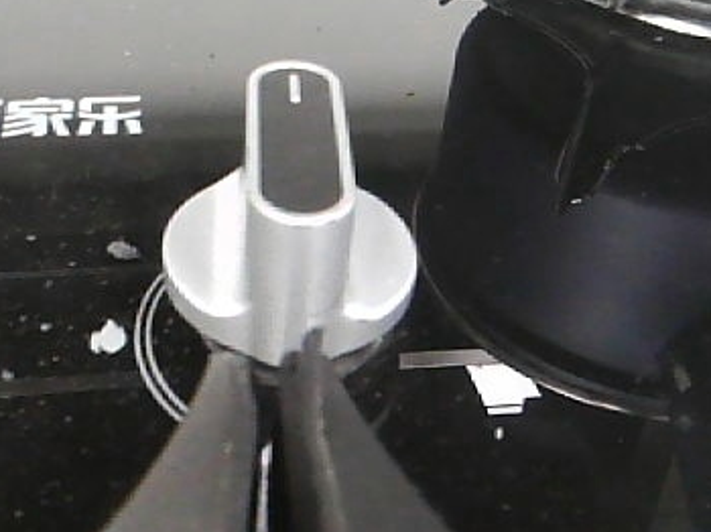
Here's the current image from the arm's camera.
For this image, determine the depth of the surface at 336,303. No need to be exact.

6 in

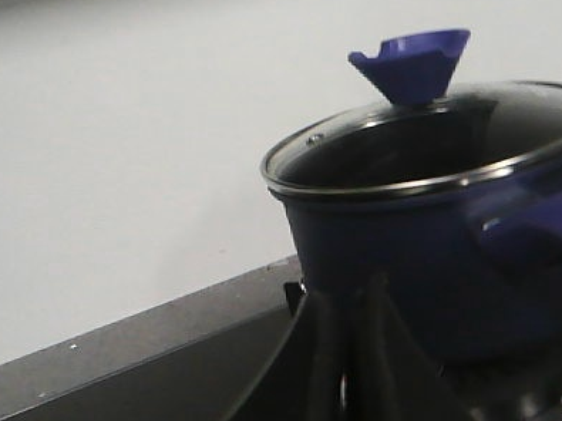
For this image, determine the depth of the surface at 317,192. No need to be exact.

12 in

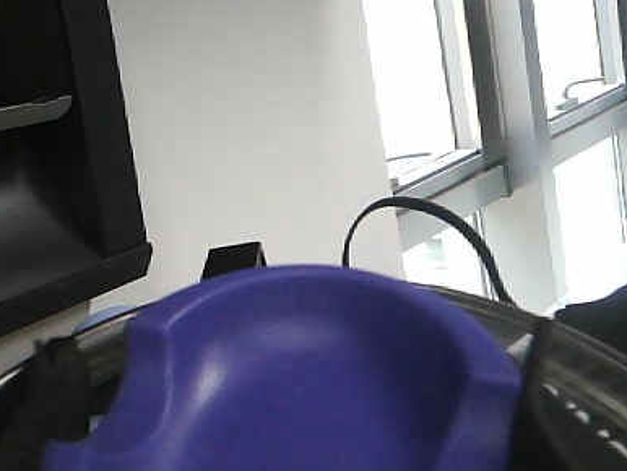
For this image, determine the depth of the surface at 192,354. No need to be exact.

5 in

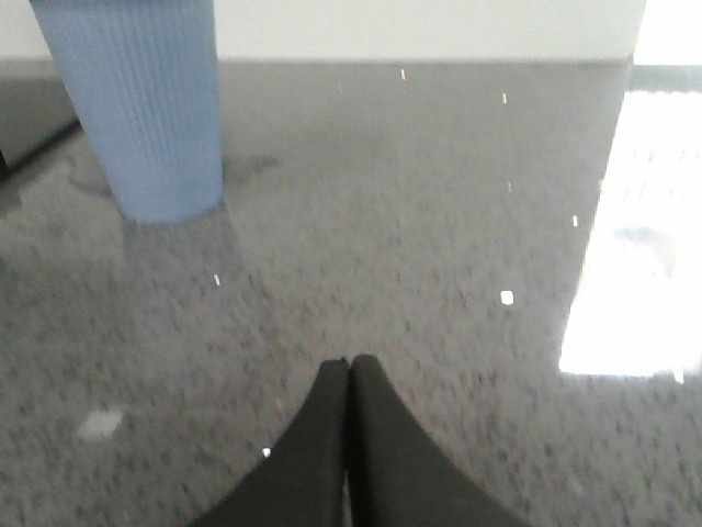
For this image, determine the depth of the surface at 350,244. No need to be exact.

11 in

